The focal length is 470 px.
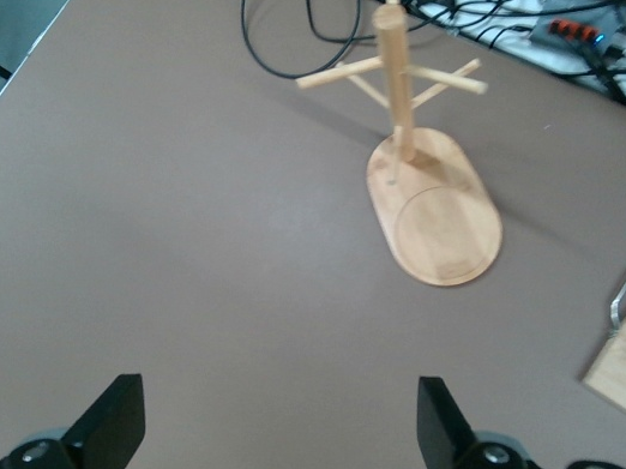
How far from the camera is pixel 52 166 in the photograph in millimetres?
763

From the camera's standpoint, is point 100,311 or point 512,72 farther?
point 100,311

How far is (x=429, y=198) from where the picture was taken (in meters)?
0.60

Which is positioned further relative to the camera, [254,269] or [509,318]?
[254,269]

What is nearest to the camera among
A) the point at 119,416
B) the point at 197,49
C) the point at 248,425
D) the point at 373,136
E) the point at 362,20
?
the point at 119,416

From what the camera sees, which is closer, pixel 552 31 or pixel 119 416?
pixel 119 416

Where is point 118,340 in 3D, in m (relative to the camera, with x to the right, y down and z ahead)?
(-0.280, 0.152, 0.666)

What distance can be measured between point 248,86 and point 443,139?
0.31 m

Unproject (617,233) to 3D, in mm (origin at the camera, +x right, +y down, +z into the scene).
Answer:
(361, -2, 550)

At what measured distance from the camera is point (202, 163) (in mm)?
700

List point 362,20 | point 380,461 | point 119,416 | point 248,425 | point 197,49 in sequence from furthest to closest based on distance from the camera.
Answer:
1. point 197,49
2. point 362,20
3. point 248,425
4. point 380,461
5. point 119,416

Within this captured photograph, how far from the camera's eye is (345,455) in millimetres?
564

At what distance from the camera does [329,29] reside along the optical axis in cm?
70.1

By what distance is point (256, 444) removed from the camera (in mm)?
590

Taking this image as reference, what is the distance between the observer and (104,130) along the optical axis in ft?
2.48

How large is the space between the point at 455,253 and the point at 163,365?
1.372ft

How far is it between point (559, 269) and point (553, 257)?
1.6 cm

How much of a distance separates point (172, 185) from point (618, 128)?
611mm

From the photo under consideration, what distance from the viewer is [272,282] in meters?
0.63

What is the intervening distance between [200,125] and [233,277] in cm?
24.7

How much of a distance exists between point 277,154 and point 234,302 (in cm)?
22.1

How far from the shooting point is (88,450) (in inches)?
4.54

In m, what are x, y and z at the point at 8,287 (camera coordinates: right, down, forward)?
(-0.482, 0.084, 0.728)
